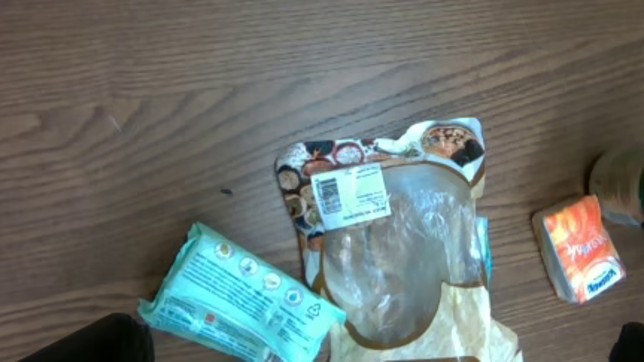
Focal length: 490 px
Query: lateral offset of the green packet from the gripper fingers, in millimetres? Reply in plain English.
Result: Roughly 97 mm left.
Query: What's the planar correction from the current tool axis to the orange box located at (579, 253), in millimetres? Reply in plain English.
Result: It's 159 mm right and 153 mm down.
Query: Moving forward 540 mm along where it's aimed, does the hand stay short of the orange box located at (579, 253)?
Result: nope
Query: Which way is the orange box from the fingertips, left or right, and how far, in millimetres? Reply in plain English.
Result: From here, 159 mm right.
